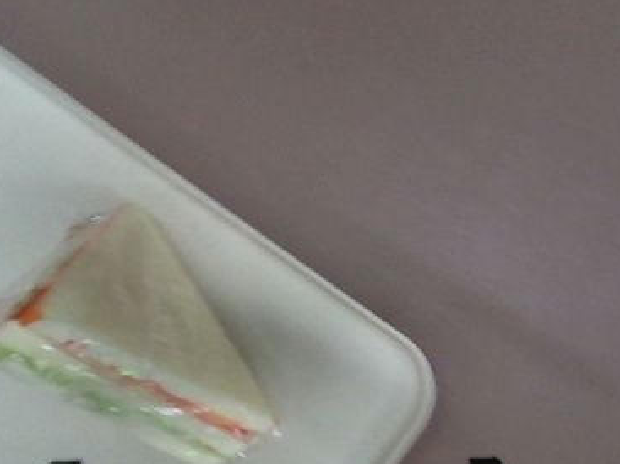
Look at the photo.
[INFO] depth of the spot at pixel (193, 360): 32.4 cm.
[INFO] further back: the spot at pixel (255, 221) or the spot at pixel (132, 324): The spot at pixel (255, 221).
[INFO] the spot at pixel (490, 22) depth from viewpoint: 35.3 cm.
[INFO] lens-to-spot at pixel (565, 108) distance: 34.8 cm.
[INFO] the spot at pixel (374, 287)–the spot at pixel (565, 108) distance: 14.1 cm.
